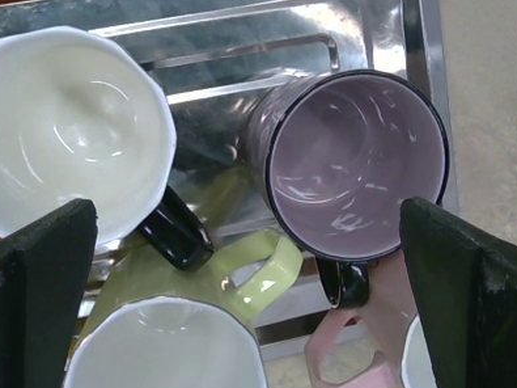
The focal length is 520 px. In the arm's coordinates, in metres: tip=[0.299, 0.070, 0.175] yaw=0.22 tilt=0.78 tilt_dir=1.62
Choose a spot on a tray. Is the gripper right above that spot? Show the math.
Tray: at (232, 13)
Going straight down, the gripper lands at: (206, 143)
Error right in the image: about 0.017 m
Error up in the image: about 0.077 m
Image right, in the arm's axes = (cos(yaw), sin(yaw)) = (cos(0.22), sin(0.22)) = (0.976, 0.218)
Image up, in the arm's axes = (-sin(yaw), cos(yaw)) = (-0.218, 0.976)
Move = error right * image right + error up * image up = 0.017 * (0.976, 0.218) + 0.077 * (-0.218, 0.976) = (0.000, 0.079) m
Target = tip + move = (0.299, 0.070) + (0.000, 0.079) = (0.299, 0.149) m
Distance to move = sqrt(0.000^2 + 0.079^2) = 0.079 m
Lined up (within 0.02 m)? 0.079 >= 0.02, so no
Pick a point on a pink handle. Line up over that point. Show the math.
Pink handle: at (374, 382)
Going straight down, the gripper lands at: (206, 143)
Error right in the image: about 0.069 m
Error up in the image: about -0.102 m
Image right, in the arm's axes = (cos(yaw), sin(yaw)) = (cos(0.22), sin(0.22)) = (0.976, 0.218)
Image up, in the arm's axes = (-sin(yaw), cos(yaw)) = (-0.218, 0.976)
Move = error right * image right + error up * image up = 0.069 * (0.976, 0.218) + (-0.102) * (-0.218, 0.976) = (0.090, -0.085) m
Target = tip + move = (0.299, 0.070) + (0.090, -0.085) = (0.389, -0.015) m
Distance to move = sqrt(0.090^2 + (-0.085)^2) = 0.124 m
Lined up before the move (within 0.02 m)? 0.124 >= 0.02, so no
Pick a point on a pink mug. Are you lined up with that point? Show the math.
Pink mug: at (389, 312)
Going straight down, the gripper lands at: (206, 143)
Error right in the image: about 0.079 m
Error up in the image: about -0.072 m
Image right, in the arm's axes = (cos(yaw), sin(yaw)) = (cos(0.22), sin(0.22)) = (0.976, 0.218)
Image up, in the arm's axes = (-sin(yaw), cos(yaw)) = (-0.218, 0.976)
Move = error right * image right + error up * image up = 0.079 * (0.976, 0.218) + (-0.072) * (-0.218, 0.976) = (0.093, -0.053) m
Target = tip + move = (0.299, 0.070) + (0.093, -0.053) = (0.392, 0.017) m
Distance to move = sqrt(0.093^2 + (-0.053)^2) = 0.107 m
Lined up (within 0.02 m)? 0.107 >= 0.02, so no
